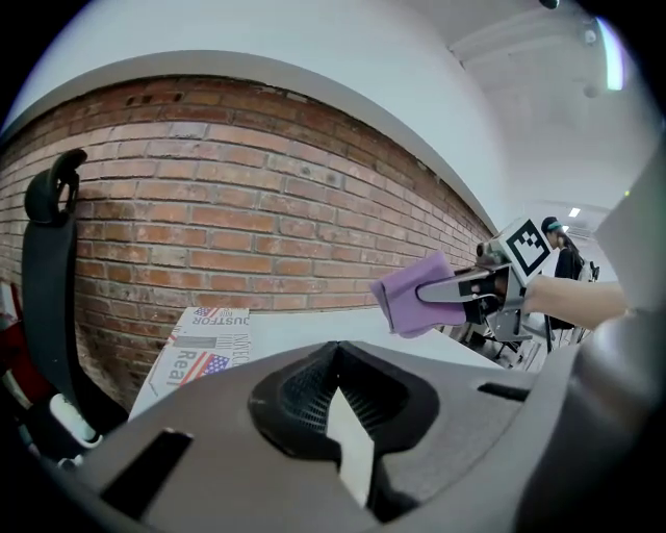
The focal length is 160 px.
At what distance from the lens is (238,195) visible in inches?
14.33

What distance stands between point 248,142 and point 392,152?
21.31 inches

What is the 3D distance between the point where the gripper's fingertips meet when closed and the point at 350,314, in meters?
0.474

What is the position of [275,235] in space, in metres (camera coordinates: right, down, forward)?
(-0.172, -0.085, 0.433)

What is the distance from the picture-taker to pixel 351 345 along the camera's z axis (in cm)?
9.9

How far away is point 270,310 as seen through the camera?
46.8cm

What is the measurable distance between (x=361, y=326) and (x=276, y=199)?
47.1 cm

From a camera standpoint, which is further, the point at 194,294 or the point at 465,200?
the point at 465,200

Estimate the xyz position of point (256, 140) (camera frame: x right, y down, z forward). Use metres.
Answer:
(-0.219, -0.351, 0.345)

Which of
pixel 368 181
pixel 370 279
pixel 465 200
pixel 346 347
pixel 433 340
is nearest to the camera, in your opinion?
pixel 346 347

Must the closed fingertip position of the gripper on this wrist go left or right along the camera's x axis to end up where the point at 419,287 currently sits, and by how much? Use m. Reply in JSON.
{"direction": "right", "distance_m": 0.116}

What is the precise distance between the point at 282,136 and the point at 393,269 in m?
0.652

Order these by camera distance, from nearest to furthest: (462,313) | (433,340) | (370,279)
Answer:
(462,313) < (433,340) < (370,279)

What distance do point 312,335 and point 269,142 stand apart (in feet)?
1.836

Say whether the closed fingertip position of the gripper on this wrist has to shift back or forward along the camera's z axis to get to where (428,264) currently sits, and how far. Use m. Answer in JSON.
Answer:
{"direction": "forward", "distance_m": 0.099}

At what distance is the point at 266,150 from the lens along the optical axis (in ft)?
1.200

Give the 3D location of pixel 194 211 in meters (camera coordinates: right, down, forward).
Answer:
(-0.368, -0.140, 0.319)

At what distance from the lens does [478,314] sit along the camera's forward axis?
0.606ft

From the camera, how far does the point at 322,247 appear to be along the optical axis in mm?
505

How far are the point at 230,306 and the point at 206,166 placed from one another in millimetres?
400

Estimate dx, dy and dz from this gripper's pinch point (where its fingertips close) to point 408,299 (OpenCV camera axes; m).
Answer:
(0.102, -0.002, 0.111)

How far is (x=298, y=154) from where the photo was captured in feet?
1.332

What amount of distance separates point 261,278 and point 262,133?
424mm

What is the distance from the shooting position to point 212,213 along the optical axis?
34.3 centimetres

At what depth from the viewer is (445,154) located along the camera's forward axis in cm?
50.4

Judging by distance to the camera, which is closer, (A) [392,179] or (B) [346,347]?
(B) [346,347]

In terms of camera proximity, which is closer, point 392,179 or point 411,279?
point 411,279
